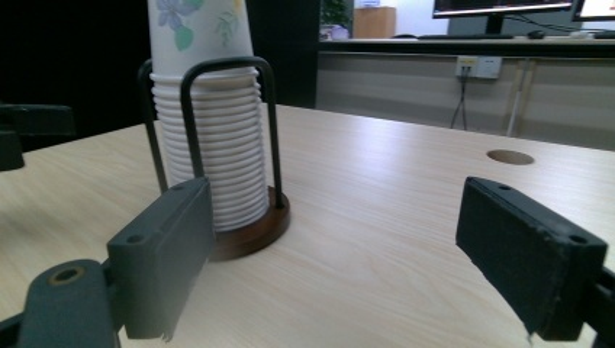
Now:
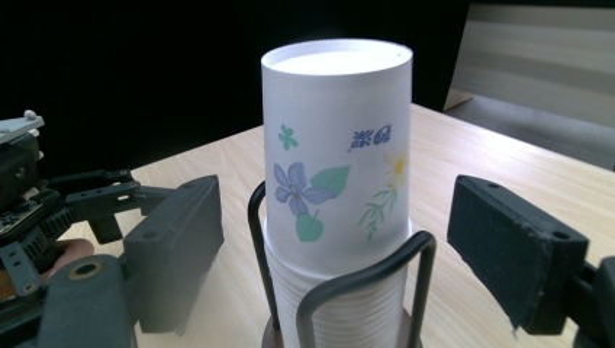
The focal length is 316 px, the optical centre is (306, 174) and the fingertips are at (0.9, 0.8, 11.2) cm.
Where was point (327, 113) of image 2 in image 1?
out of view
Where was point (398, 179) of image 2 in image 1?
[237, 10]
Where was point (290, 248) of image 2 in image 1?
[172, 63]
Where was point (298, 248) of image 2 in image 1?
[177, 59]
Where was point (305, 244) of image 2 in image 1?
[182, 52]
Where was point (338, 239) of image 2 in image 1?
[204, 43]
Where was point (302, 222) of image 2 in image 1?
[178, 34]
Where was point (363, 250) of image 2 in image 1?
[221, 52]
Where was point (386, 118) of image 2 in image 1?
out of view
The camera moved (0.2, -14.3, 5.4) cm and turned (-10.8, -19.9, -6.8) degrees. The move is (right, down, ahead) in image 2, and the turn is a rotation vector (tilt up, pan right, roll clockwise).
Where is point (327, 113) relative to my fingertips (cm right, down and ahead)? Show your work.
Match in image 1: out of view, so can't triangulate
Estimated depth ≈ 10.5 cm
Right of the camera = (x − centre x) × depth / focal length = (327 − 306) × 10.5 / 316 = 0.7 cm
Down from the camera = (y − centre y) × depth / focal length = (113 − 174) × 10.5 / 316 = -2.0 cm
From the fingertips = (right, down, depth) − fingertips = (0.7, -2.0, 10.5) − (0.9, 0.8, 11.2) = (-0.2, -2.8, -0.7) cm
Would the fingertips close on that exact spot? no
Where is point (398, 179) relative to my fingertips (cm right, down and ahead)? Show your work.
Match in image 1: (237, 10)
Lens distortion: small
Corrected for the turn = (237, 10) rotated by (10.8, 19.9, 6.8) degrees = (373, -75)
Disparity in y = -75 − 179 = -254 px
Pixels from centre = -75 − 174 = -249 px
Depth = (focal length × move down − pixels from centre × move ahead) / disparity = (316 × (-14.3) − (-249) × 5.4) / (-254) = (-4518.8 − (-1344.6)) / (-254) = -3174.2 / (-254) = 12.5 cm
Right of the camera = (x − centre x) × depth / focal length = (398 − 306) × 12.5 / 316 = 3.6 cm
Down from the camera = (y − centre y) × depth / focal length = (179 − 174) × 12.5 / 316 = 0.2 cm
From the fingertips = (right, down, depth) − fingertips = (3.6, 0.2, 12.5) − (0.9, 0.8, 11.2) = (2.7, -0.6, 1.3) cm
Would the fingertips close on that exact spot? maybe
